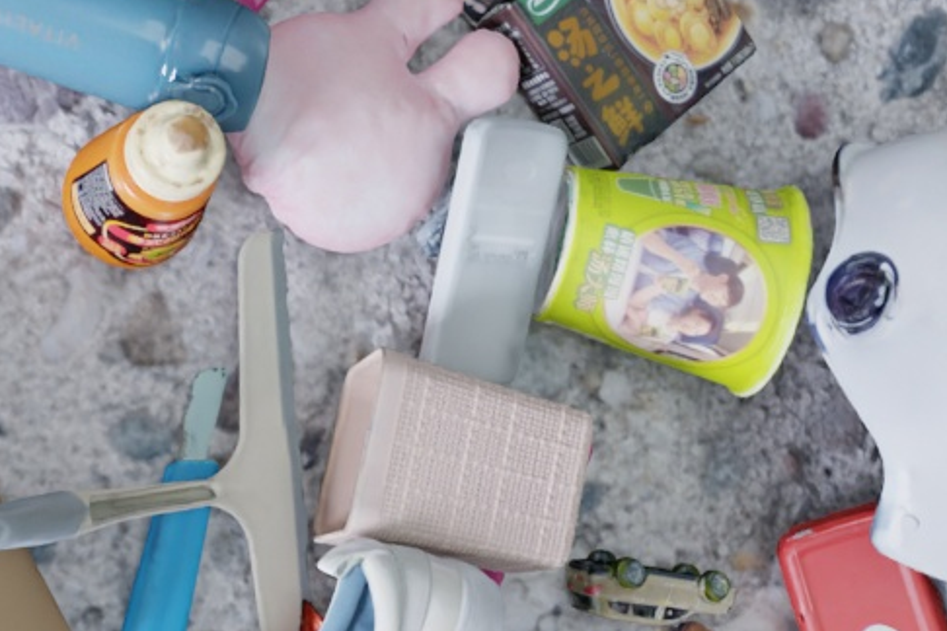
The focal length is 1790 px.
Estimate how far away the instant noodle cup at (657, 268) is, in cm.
91.9
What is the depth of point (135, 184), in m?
0.769
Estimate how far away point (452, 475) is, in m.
0.822
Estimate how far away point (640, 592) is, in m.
0.919
